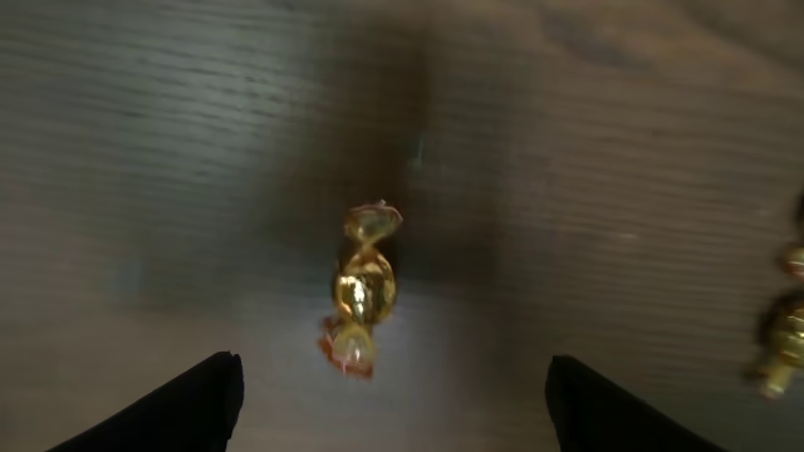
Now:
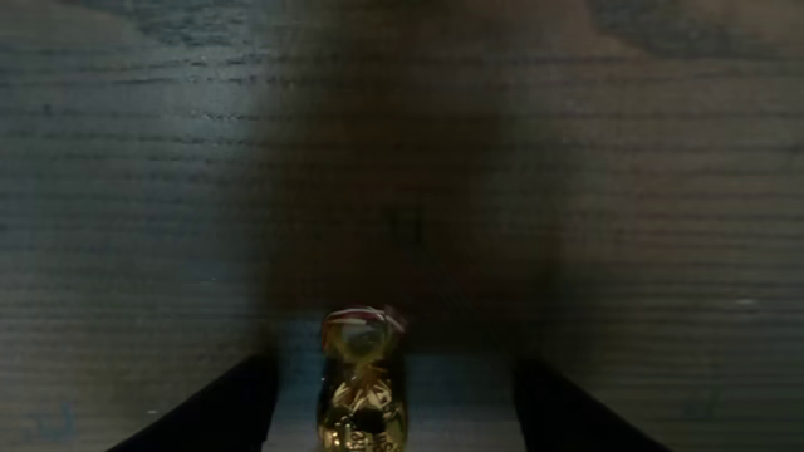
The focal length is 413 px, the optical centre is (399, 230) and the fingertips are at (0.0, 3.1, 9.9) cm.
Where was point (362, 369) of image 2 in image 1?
[368, 247]
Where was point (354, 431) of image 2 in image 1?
[361, 282]
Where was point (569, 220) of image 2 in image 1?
[516, 161]
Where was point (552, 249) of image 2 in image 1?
[503, 180]
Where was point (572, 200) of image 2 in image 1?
[519, 147]
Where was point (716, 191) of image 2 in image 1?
[612, 153]
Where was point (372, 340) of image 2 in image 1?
[380, 225]
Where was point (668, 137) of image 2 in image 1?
[583, 112]
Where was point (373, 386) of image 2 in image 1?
[376, 254]
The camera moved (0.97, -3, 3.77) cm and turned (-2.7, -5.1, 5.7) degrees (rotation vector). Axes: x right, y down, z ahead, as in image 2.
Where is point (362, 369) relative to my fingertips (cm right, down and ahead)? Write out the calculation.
Same point in image 1: (368, 247)
Lens distortion: small
With the camera's turn undone = (368, 247) rotated by (2.7, 5.1, -5.7) degrees = (406, 229)
Parallax in y = 229 - 369 = -140 px
Pixels from centre = 229 - 230 = -1 px
Depth = (focal length × move down - pixels from centre × move ahead) / parallax = (413 × (-3) - (-1) × 3.77) / (-140) = (-1239 - (-3.77)) / (-140) = -1235.23 / (-140) = 8.8 cm
Right of the camera = (x - centre x) × depth / focal length = (362 - 399) × 8.8 / 413 = -0.8 cm
Down from the camera = (y - centre y) × depth / focal length = (369 - 230) × 8.8 / 413 = 3.0 cm
From the fingertips = (right, down, depth) - fingertips = (-0.8, 3.0, 8.8) - (0.0, 3.1, 9.9) = (-0.8, -0.1, -1.1) cm
Between the fingers? yes
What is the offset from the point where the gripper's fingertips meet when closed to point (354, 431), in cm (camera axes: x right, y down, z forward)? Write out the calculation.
Same point in image 1: (361, 282)
Lens distortion: small
With the camera's turn undone = (361, 282) rotated by (2.7, 5.1, -5.7) degrees = (402, 264)
Parallax in y = 264 - 431 = -167 px
Pixels from centre = 264 - 230 = 34 px
Depth = (focal length × move down - pixels from centre × move ahead) / parallax = (413 × (-3) - 34 × 3.77) / (-167) = (-1239 - 128.18) / (-167) = -1367.18 / (-167) = 8.2 cm
Right of the camera = (x - centre x) × depth / focal length = (354 - 399) × 8.2 / 413 = -0.9 cm
Down from the camera = (y - centre y) × depth / focal length = (431 - 230) × 8.2 / 413 = 4.0 cm
From the fingertips = (right, down, depth) - fingertips = (-0.9, 4.0, 8.2) - (0.0, 3.1, 9.9) = (-0.9, 0.9, -1.7) cm
Between the fingers? yes
